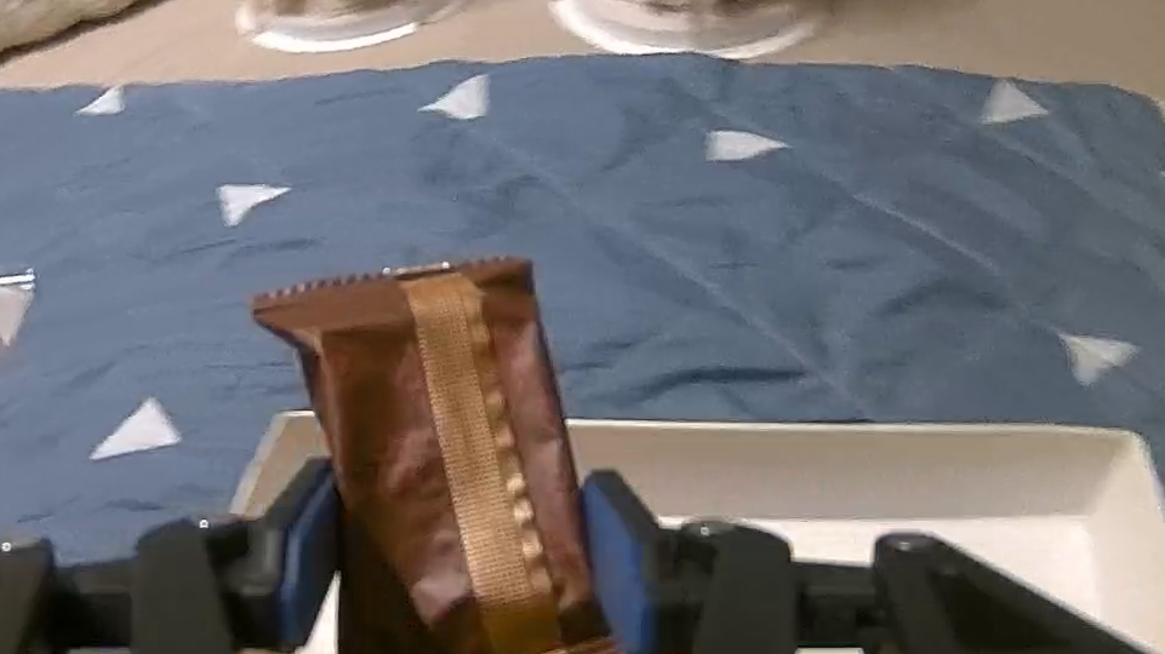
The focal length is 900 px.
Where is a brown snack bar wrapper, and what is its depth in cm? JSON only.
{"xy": [430, 378], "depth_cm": 13.4}
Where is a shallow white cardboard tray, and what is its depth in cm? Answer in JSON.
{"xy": [1063, 509], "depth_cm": 28.7}
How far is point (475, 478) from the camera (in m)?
0.13
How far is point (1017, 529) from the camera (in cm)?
29.2
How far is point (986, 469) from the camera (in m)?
0.28
